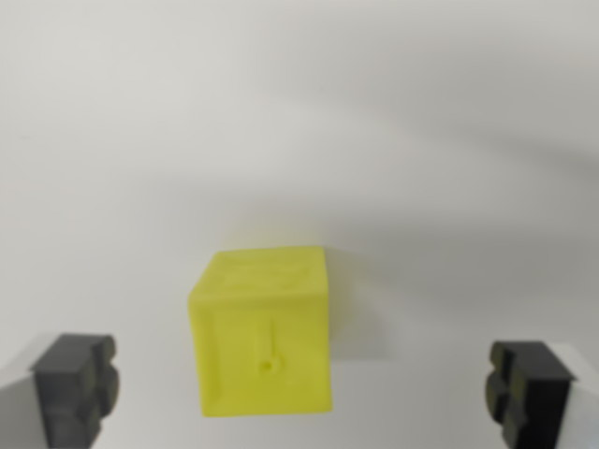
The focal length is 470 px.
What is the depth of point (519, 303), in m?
0.240
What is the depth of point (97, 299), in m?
0.238
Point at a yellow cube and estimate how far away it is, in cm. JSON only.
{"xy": [258, 301], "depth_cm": 18.3}
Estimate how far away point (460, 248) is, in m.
0.232
